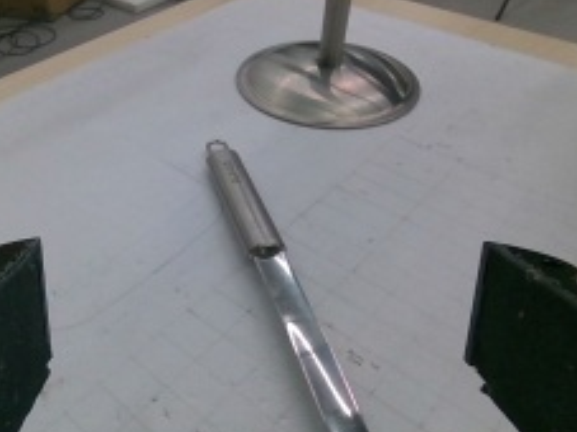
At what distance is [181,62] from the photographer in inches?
19.18

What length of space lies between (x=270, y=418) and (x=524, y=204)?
220mm

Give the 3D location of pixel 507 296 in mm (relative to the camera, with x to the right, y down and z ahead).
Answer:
(35, 13, 95)

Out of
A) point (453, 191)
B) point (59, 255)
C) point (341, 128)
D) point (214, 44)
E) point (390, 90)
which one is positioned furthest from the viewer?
point (214, 44)

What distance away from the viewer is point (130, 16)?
2136 millimetres

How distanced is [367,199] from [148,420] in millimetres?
195

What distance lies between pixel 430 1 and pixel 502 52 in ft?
6.92

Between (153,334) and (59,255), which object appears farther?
(59,255)

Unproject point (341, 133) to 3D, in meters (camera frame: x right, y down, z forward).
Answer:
(0.037, -0.059, 0.413)

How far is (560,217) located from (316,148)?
0.15 meters

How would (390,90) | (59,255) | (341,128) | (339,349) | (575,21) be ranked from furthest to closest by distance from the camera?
(575,21) → (390,90) → (341,128) → (59,255) → (339,349)

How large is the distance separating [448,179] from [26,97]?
0.32 m

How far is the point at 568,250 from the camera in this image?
335 mm

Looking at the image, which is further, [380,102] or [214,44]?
[214,44]

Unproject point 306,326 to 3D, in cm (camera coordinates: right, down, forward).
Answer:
(0.8, 5.2, 26.1)

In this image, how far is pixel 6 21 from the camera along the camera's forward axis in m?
2.06

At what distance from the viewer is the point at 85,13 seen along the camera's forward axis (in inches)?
84.25

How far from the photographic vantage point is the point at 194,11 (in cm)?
58.5

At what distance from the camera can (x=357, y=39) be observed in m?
0.54

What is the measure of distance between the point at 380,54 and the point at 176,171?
0.23m

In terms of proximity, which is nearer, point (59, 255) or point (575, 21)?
point (59, 255)

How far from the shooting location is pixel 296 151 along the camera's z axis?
39.2 centimetres

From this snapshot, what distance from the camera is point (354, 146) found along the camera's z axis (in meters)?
0.40
